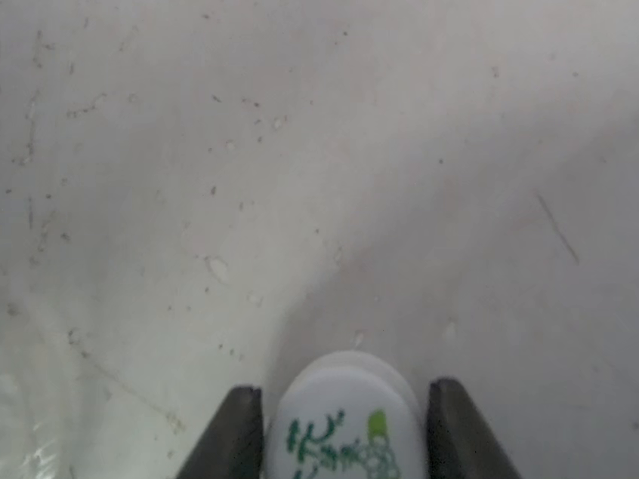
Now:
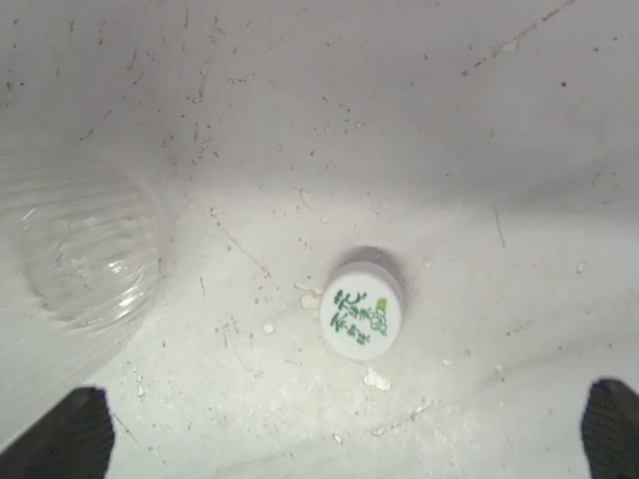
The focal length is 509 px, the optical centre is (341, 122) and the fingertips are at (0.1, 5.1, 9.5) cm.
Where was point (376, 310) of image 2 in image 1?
[370, 440]
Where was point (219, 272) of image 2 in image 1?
[98, 444]
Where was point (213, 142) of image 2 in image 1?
[58, 219]
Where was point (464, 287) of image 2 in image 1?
[525, 354]
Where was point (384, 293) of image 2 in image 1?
[378, 399]
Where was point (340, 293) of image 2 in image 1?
[296, 426]
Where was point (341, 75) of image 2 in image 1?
[235, 54]
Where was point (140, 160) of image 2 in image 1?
out of view
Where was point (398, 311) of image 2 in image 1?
[415, 432]
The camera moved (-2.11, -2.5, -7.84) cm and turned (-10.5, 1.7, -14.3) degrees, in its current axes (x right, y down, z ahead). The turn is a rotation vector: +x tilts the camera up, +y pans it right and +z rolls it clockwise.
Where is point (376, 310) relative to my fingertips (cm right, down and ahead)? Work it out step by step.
Match in image 1: (370, 440)
Lens distortion: small
Corrected for the turn = (370, 440) rotated by (10.5, -1.7, 14.3) degrees = (292, 319)
Disparity in x = 292 - 376 = -84 px
Pixels from centre = 292 - 341 = -49 px
Depth = (focal length * move right - pixels from centre * move ahead) / disparity = (509 * (-2.11) - (-49) * (-7.84)) / (-84) = (-1073.99 - 384.16) / (-84) = -1458.15 / (-84) = 17.4 cm
Right of the camera: about 1.2 cm
Down from the camera: about 6.0 cm
Offset = (right, down, depth) - fingertips = (1.2, 6.0, 17.4) - (0.1, 5.1, 9.5) = (1.1, 0.9, 7.9) cm
Is that point where the fingertips would close? no
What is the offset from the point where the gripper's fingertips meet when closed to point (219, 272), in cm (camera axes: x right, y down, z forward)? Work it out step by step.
Match in image 1: (98, 444)
Lens distortion: small
Corrected for the turn = (98, 444) rotated by (10.5, -1.7, 14.3) degrees = (43, 266)
Disparity in x = 43 - 219 = -176 px
Pixels from centre = 43 - 341 = -298 px
Depth = (focal length * move right - pixels from centre * move ahead) / disparity = (509 * (-2.11) - (-298) * (-7.84)) / (-176) = (-1073.99 - 2336.32) / (-176) = -3410.31 / (-176) = 19.4 cm
Right of the camera: about -4.7 cm
Down from the camera: about 5.3 cm
Offset = (right, down, depth) - fingertips = (-4.7, 5.3, 19.4) - (0.1, 5.1, 9.5) = (-4.8, 0.2, 9.9) cm
Is that point where the fingertips would close? no
